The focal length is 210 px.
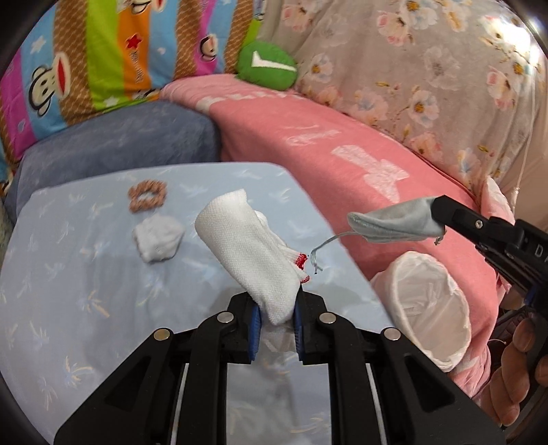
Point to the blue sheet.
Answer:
(69,290)

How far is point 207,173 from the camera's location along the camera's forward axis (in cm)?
39.6

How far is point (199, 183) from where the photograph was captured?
1.204ft

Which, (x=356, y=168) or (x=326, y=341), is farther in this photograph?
(x=356, y=168)

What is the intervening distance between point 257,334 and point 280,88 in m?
1.225

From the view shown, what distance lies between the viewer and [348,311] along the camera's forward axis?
0.864 ft

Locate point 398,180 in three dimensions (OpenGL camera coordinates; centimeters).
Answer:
(34.8, 12.7, -53.3)

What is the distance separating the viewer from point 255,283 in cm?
8.7

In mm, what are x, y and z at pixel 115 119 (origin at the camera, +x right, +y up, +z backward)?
(-589, 375, -520)

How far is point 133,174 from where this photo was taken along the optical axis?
341mm

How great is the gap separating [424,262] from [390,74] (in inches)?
34.06

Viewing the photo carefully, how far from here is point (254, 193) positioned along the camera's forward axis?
0.389 meters

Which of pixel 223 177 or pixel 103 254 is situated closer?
pixel 103 254

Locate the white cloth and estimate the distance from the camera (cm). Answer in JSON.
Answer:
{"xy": [250, 253], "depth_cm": 8.9}

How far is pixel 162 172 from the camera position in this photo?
1.193 ft

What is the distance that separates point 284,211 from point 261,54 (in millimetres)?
1038

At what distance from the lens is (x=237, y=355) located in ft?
0.208

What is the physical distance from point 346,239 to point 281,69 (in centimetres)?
100.8

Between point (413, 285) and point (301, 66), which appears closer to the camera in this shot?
point (413, 285)
